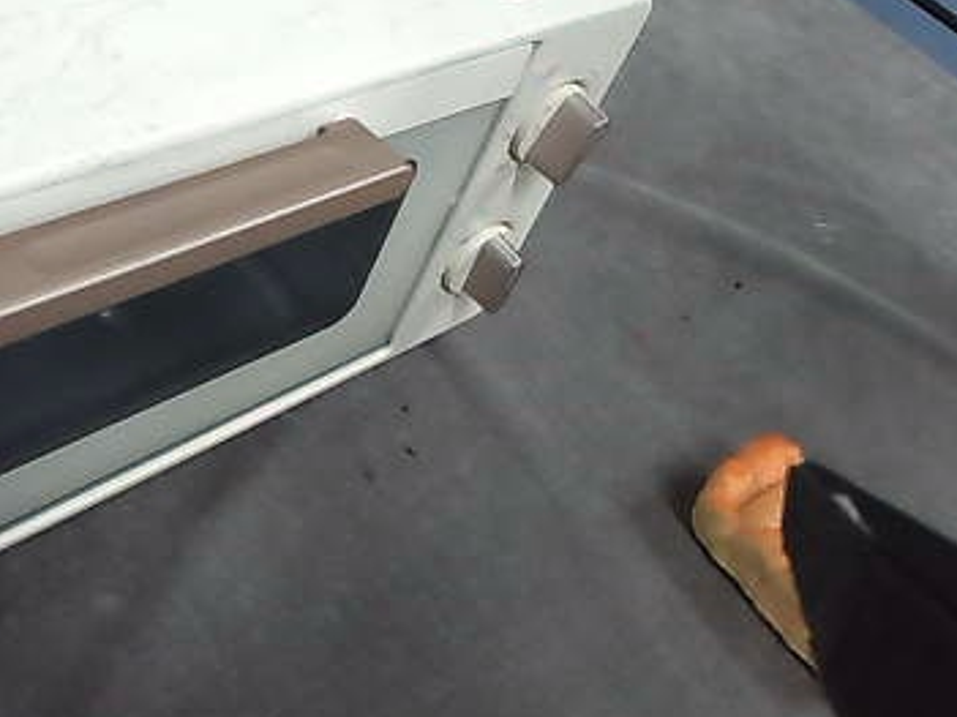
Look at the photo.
Input: Please say distance from gripper finger tip until the oven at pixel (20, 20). (Unit: inches)
Output: Around 9.3 in to the oven.
Input: Sideways, where's the bread compared to the fingertips? (Unit: inches)
Output: 6.3 in to the right, approximately.
Input: Along the approach direction, how far must the gripper still advance to reach the bread? (Unit: inches)
Output: Looks like 13.2 in.
Input: Please report the up or down distance, in the wrist camera image, between the gripper's pointing line and the bread. (Unit: inches)
Output: Offset is 9.2 in down.
